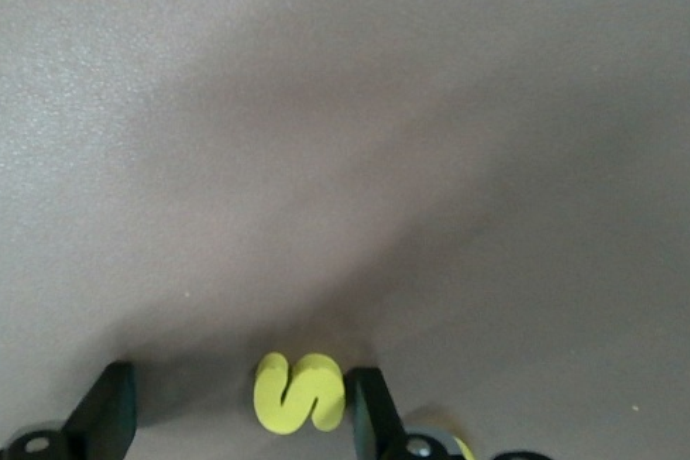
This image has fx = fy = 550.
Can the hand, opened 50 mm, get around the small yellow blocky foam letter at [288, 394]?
Yes.
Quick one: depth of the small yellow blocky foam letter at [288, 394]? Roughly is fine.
0.14 m.
